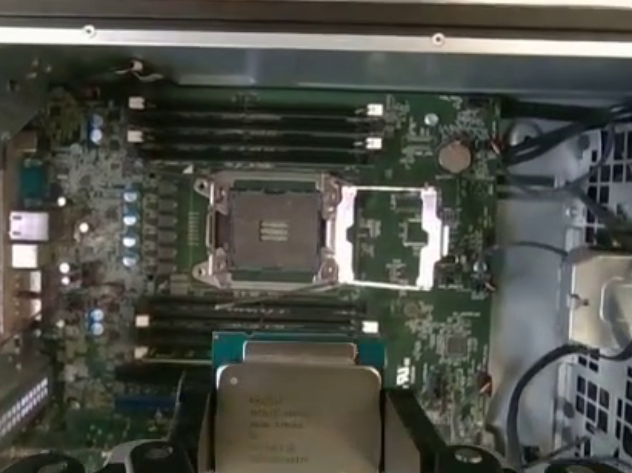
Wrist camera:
The cpu seen at (300, 438) and the point at (62, 206) are 27.5 centimetres apart.
Along the camera's viewing axis, the cpu seen at (300, 438) is 15.8 centimetres out.
From where the picture was taken, the point at (406, 160) is about 40.0 centimetres away.
Of the point at (334, 66) and the point at (208, 280), the shallower in depth is the point at (334, 66).
From the viewpoint of this photo, the point at (62, 206) is 37.3 centimetres away.
